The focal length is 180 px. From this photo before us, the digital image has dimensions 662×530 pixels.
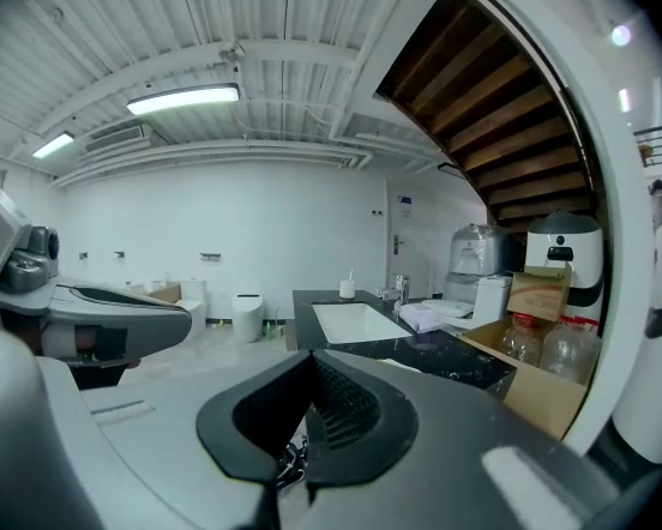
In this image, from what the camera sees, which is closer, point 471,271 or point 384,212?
point 471,271

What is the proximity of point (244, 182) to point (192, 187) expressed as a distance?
84.9 cm

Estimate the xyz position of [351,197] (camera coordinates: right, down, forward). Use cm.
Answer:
(36.1, -112.7, 291.9)

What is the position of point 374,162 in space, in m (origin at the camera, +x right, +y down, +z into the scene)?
(0.817, -1.841, 2.999)

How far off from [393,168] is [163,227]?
411.0 cm

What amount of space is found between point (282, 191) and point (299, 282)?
4.750 ft

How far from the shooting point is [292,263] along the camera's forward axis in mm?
2715

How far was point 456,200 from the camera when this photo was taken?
3.519 meters

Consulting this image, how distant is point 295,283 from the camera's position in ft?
9.012

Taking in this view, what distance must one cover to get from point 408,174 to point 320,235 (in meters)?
2.134

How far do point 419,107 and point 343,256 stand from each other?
7.279 feet

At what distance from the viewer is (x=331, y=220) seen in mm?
2847

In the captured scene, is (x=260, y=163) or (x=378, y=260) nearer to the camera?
(x=260, y=163)

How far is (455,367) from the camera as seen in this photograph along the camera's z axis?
368 millimetres

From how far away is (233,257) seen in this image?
2.467m

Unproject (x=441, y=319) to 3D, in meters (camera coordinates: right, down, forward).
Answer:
(0.382, 0.186, 0.568)

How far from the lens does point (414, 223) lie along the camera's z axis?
3262 millimetres

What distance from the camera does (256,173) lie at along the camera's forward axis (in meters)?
2.484

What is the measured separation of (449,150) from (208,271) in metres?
3.542

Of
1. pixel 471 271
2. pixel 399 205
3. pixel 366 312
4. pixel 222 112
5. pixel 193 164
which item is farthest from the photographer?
pixel 399 205

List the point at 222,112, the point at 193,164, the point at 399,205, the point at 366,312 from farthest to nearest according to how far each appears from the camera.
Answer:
1. the point at 399,205
2. the point at 193,164
3. the point at 222,112
4. the point at 366,312

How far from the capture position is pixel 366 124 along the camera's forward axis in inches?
85.17

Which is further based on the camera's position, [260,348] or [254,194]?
[254,194]
